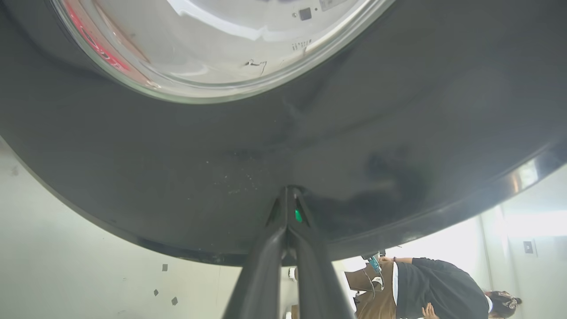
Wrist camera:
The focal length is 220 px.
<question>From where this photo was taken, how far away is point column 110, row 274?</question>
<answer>about 48.0 centimeters</answer>
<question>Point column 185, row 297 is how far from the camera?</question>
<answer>about 65.8 centimeters</answer>
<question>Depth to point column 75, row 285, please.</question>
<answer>about 40.7 centimeters</answer>
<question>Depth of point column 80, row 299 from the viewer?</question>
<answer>about 40.7 centimeters</answer>
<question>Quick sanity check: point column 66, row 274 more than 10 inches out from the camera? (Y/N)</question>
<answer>Y</answer>
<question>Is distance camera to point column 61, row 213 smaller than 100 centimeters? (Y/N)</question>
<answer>Y</answer>
